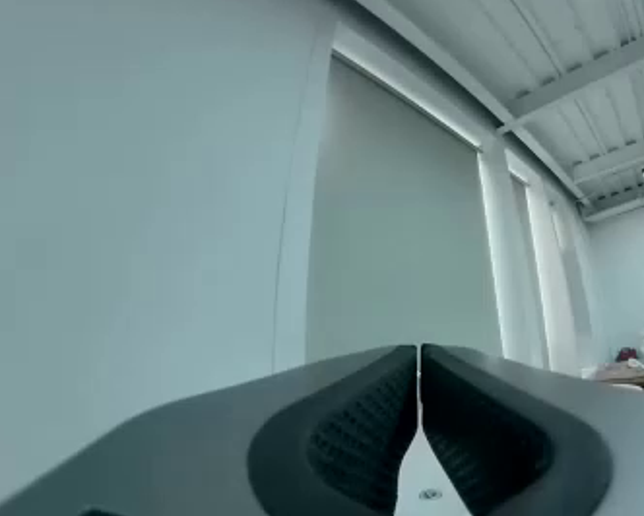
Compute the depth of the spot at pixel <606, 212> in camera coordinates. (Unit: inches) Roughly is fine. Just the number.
130
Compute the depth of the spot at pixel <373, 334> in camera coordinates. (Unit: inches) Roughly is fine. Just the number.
49
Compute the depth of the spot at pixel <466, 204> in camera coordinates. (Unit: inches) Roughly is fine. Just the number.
75
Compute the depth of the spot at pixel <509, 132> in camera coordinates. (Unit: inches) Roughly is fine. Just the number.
89
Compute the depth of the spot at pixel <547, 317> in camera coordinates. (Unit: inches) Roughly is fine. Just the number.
79
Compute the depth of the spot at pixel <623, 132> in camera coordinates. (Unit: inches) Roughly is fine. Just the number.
77
